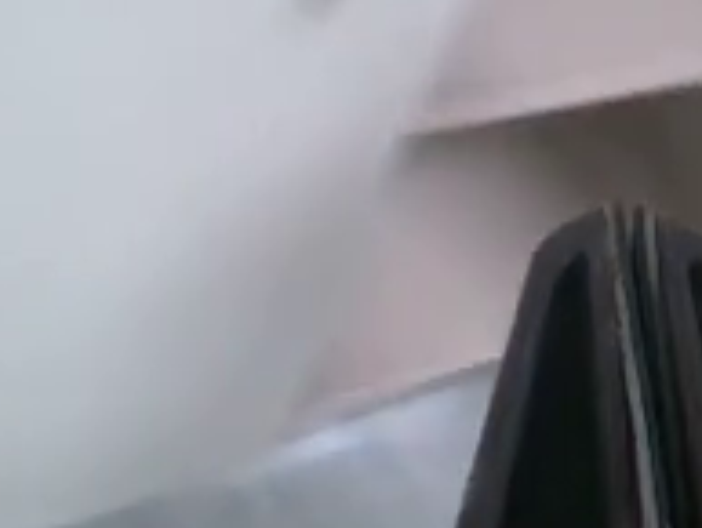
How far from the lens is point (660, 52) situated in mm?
578

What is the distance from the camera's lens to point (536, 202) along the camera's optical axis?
2.854ft

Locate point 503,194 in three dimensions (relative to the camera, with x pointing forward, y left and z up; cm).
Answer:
(86.4, -11.3, 5.1)

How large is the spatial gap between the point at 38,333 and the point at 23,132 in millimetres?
133

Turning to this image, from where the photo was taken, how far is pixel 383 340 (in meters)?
0.775

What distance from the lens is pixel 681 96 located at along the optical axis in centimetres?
87.0

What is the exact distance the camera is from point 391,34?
0.399m

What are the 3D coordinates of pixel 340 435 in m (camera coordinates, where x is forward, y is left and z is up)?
(0.873, 0.005, -0.124)

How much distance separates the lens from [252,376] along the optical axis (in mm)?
609

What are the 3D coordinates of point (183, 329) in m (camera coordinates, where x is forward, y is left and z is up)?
(0.530, 0.070, -0.028)

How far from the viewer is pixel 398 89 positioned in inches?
17.01

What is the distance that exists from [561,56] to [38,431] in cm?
29.4

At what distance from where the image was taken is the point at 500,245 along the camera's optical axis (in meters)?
0.838

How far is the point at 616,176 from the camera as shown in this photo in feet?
2.963
